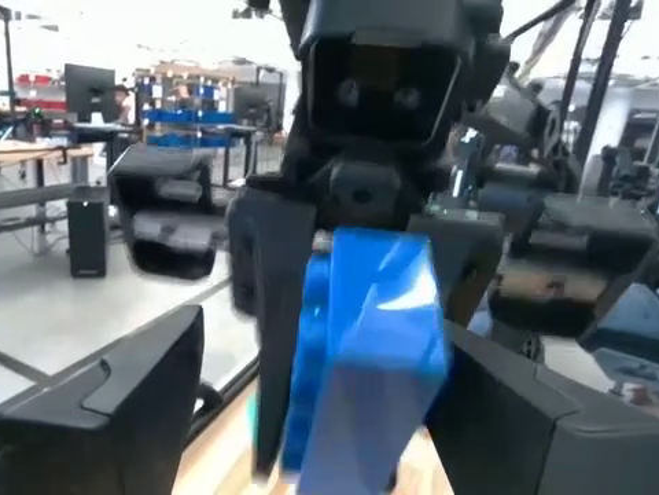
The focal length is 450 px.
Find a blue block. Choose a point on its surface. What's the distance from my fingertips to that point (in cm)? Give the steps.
Where the fingertips would meet: at (312, 329), depth ~ 11.0 cm
Blue block: at (372, 384), depth ~ 7.7 cm
Forward = object depth - fingertip depth = 7.7 - 11.0 = -3.3 cm
Right of the fingertips ~ 0.8 cm
Down from the fingertips ~ 0.4 cm
Total distance = sqrt(forward**2 + right**2 + down**2) = sqrt((-3.3)**2 + 0.8**2 + 0.4**2) = 3.4 cm
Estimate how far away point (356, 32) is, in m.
0.124
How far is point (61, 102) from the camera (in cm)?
446.9
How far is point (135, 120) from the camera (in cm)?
474.3
